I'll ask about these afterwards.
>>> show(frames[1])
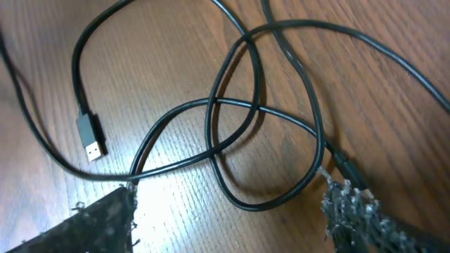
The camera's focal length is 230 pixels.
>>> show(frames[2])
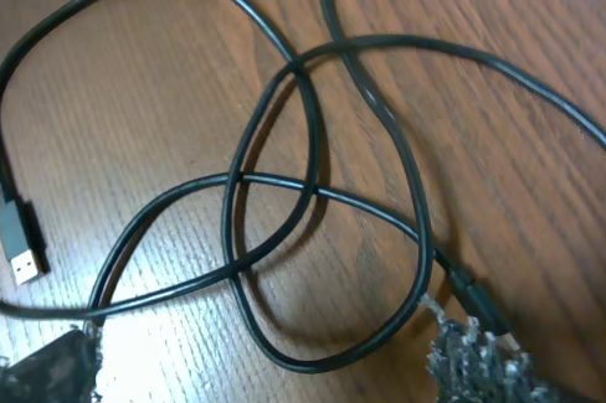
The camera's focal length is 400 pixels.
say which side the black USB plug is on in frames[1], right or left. Left
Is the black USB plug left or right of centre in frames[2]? Left
